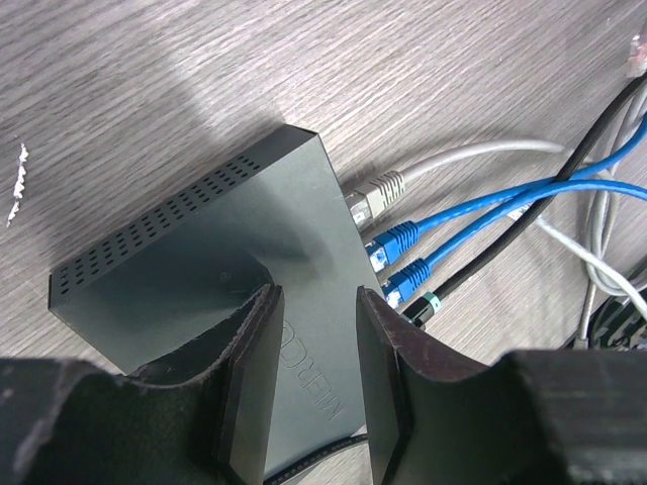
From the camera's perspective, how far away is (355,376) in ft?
0.648

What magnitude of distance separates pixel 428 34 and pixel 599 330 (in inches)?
16.05

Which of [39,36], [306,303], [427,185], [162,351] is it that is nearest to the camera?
[39,36]

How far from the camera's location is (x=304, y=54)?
14.8 centimetres

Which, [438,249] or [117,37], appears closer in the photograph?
[117,37]

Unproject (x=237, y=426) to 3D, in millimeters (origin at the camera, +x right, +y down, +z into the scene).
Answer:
(-17, 35, 77)

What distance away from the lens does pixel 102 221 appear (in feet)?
0.439

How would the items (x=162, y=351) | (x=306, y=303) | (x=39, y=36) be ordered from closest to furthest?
(x=39, y=36), (x=162, y=351), (x=306, y=303)

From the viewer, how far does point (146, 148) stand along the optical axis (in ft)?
0.433

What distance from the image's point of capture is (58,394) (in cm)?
3.2

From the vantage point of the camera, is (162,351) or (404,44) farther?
(404,44)

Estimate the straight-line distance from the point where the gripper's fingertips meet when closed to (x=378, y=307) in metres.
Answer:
0.038

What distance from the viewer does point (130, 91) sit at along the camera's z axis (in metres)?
0.123

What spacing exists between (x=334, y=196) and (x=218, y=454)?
0.331ft

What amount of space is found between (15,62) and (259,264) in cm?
9.1

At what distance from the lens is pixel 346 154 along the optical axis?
174 millimetres

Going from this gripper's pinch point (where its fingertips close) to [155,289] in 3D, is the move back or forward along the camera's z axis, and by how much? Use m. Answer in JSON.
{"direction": "back", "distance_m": 0.023}

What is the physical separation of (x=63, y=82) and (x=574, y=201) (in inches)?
12.64

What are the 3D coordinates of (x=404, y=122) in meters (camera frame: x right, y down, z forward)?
(0.037, -0.057, 0.185)

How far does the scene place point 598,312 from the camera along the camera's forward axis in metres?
0.414

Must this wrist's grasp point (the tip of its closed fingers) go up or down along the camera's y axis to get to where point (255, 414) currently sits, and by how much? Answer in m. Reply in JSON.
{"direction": "down", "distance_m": 0.024}

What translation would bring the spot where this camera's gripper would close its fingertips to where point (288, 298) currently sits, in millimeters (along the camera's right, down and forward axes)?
(-11, 3, 7)

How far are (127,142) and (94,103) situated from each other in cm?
1.4

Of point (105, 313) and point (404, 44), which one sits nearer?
point (105, 313)

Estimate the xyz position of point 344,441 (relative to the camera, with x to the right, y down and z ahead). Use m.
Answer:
(0.011, 0.105, 0.212)

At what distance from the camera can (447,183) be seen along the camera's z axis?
21.6 cm

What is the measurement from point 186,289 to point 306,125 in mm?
79
